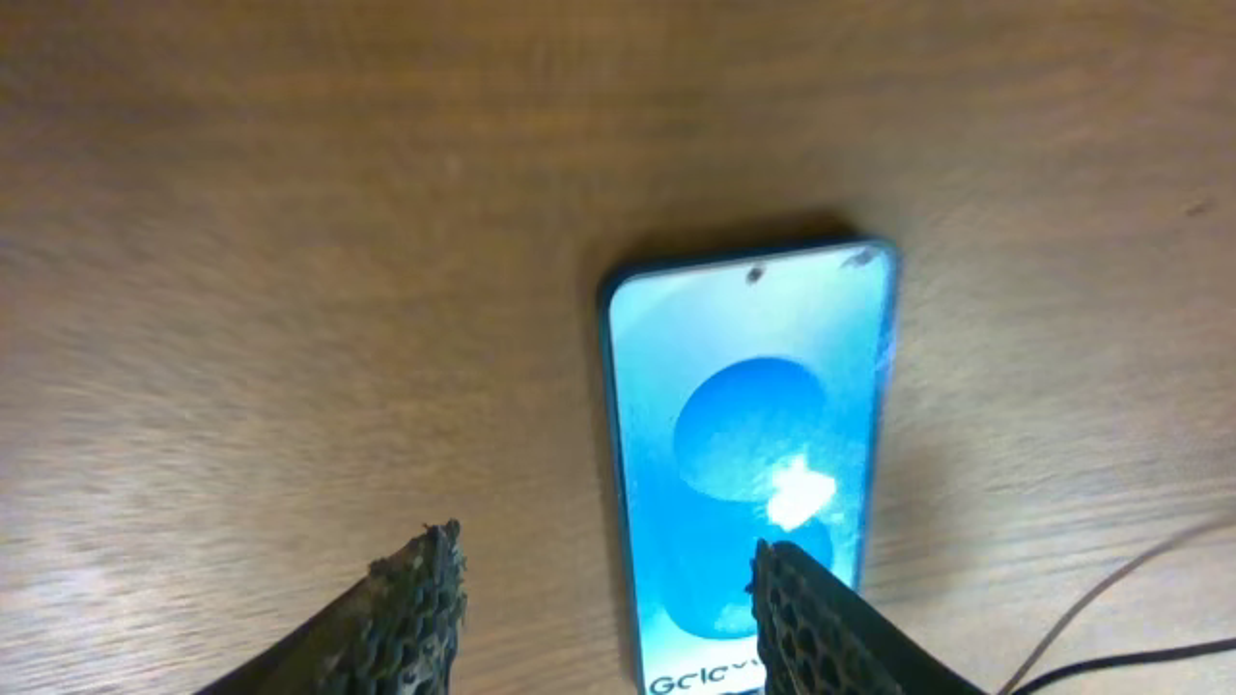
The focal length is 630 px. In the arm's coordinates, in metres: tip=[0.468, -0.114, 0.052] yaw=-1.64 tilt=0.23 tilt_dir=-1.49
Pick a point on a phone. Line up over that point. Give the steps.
Phone: pixel (744, 336)
Going straight down, the gripper lands at: (556, 383)
Gap right in the image ≈ 0.042 m
Gap up in the image ≈ 0.013 m
Image right, in the arm's axes = (cos(yaw), sin(yaw)) = (cos(-1.64), sin(-1.64)) = (-0.069, -0.998)
Image up, in the arm's axes = (-sin(yaw), cos(yaw)) = (0.998, -0.069)
Move = gap right × image right + gap up × image up = 0.042 × (-0.069, -0.998) + 0.013 × (0.998, -0.069) = (0.010, -0.043) m
Goal = tip + move = (0.468, -0.114) + (0.010, -0.043) = (0.478, -0.157) m
Distance to move = √(0.010² + (-0.043)²) = 0.044 m
Lined up before the move (within 0.02 m)? 0.044 ≥ 0.02, so no
